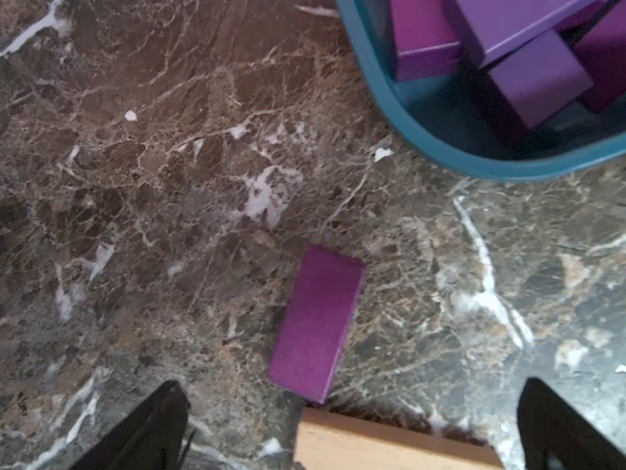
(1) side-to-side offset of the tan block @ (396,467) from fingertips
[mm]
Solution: Roughly 19 millimetres to the right.
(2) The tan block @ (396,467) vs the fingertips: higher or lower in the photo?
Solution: In the photo, the tan block @ (396,467) appears lower than the fingertips.
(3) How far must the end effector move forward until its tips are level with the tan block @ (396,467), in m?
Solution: 0.025 metres.
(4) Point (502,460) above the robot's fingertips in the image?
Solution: No.
